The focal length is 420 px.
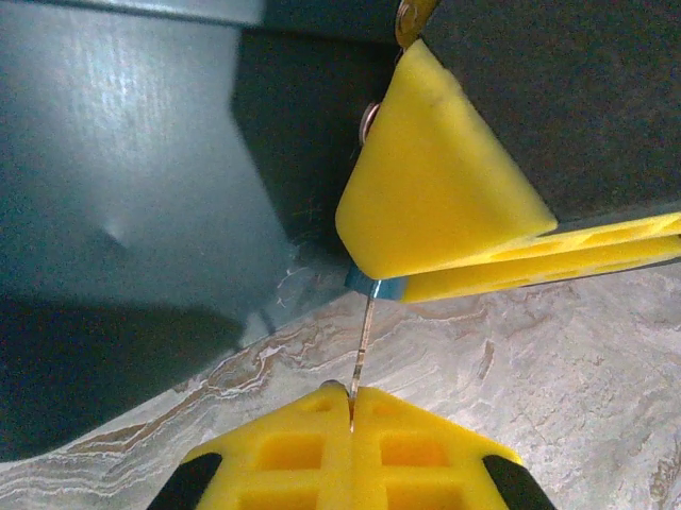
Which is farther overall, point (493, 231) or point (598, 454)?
point (598, 454)

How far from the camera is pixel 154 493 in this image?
13.1 centimetres

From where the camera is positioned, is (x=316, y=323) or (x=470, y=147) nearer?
(x=470, y=147)

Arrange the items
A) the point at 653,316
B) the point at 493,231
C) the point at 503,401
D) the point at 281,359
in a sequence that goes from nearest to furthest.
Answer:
the point at 493,231 → the point at 281,359 → the point at 503,401 → the point at 653,316

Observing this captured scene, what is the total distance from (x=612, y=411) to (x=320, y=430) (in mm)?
237

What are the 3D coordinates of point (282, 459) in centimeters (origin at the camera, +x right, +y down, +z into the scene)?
(-1.1, 3.6, 7.4)

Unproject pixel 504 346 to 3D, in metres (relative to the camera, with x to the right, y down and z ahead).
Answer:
(0.087, 0.050, 0.227)

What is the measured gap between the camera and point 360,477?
5.9cm

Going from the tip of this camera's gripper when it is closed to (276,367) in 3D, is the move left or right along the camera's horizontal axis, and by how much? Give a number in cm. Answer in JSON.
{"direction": "left", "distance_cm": 2.9}

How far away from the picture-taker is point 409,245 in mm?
74

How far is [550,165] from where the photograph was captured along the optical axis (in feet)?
0.182

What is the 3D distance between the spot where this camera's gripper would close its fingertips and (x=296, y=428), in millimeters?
24

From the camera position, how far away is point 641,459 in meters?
0.229

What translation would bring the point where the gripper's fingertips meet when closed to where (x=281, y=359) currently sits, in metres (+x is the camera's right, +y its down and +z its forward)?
(-0.028, 0.007, 0.077)

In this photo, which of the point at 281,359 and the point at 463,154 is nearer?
the point at 463,154

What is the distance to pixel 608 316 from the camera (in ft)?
0.928

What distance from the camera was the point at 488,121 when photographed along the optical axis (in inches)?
2.35

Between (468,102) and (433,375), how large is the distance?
160 mm

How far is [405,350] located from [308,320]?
5.0cm

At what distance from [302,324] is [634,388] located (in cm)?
21.8

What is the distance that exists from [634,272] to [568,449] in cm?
18.3

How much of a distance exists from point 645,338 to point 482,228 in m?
0.301

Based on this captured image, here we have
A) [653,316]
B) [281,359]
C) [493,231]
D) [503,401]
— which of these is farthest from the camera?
[653,316]

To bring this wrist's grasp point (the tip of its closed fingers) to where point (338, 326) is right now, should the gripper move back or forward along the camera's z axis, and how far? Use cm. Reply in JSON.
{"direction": "forward", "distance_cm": 9.6}

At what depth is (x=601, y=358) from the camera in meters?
0.257

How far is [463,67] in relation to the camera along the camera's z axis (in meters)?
0.061

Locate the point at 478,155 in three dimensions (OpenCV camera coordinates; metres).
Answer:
(0.019, -0.014, 0.060)
